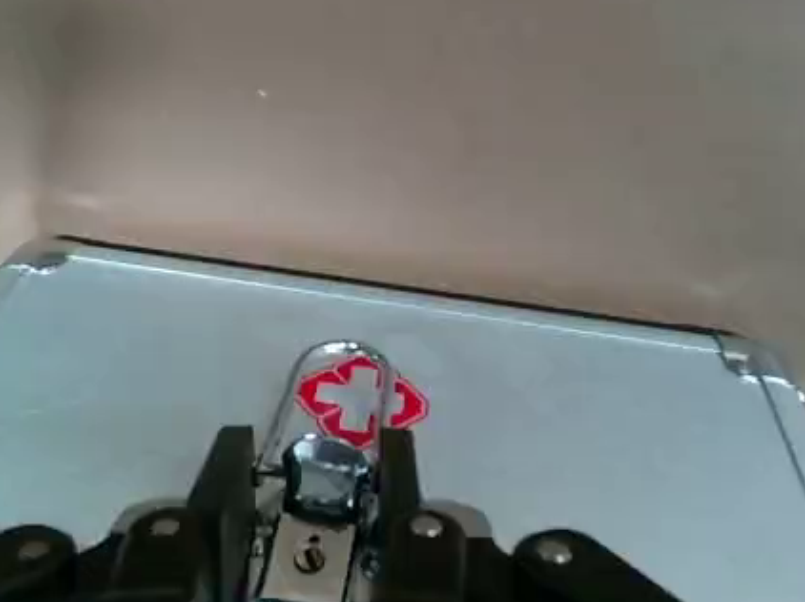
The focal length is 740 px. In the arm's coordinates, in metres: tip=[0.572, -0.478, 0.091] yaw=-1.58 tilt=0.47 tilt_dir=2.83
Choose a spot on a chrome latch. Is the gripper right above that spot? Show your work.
Chrome latch: at (350, 404)
Where the gripper would land: (319, 467)
Gap right in the image ≈ 0.001 m
Gap up in the image ≈ -0.013 m, after correcting for the viewing angle (in raw pixels, the point is above the landing spot)
Image right, in the arm's axes = (cos(yaw), sin(yaw)) = (cos(-1.58), sin(-1.58)) = (-0.009, -1.000)
Image up, in the arm's axes = (-sin(yaw), cos(yaw)) = (1.000, -0.009)
Move = gap right × image right + gap up × image up = 0.001 × (-0.009, -1.000) + (-0.013) × (1.000, -0.009) = (-0.013, -0.001) m
Goal = tip + move = (0.572, -0.478) + (-0.013, -0.001) = (0.559, -0.479) m
Length of the move = √((-0.013)² + (-0.001)²) = 0.013 m
Lined up (within 0.02 m)? 0.013 < 0.02, so yes
